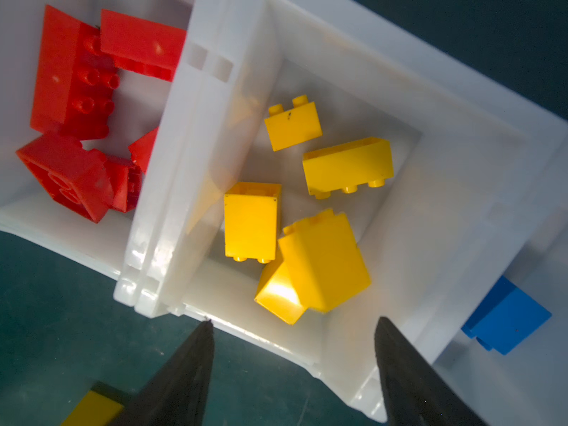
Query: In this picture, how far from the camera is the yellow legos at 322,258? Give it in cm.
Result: 11.9 centimetres.
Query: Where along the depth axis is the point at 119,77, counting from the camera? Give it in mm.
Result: 148 millimetres.
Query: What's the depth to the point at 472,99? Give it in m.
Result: 0.079 metres.
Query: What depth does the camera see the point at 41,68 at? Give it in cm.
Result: 12.6 centimetres.
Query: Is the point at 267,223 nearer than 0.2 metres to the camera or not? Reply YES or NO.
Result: YES.
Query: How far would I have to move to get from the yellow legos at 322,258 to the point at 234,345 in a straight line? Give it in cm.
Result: 15.0 centimetres.
